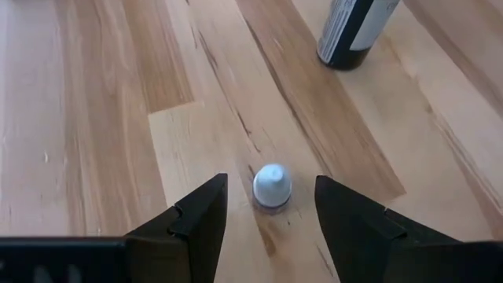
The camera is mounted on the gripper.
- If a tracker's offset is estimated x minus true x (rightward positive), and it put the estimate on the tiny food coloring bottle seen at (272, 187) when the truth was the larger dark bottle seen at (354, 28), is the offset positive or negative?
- Negative
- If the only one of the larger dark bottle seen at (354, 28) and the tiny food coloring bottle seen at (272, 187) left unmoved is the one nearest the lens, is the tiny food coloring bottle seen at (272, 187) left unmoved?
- Yes
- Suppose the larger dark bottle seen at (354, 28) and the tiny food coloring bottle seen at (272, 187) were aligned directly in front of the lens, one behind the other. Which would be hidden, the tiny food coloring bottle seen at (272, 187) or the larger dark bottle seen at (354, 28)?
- The larger dark bottle
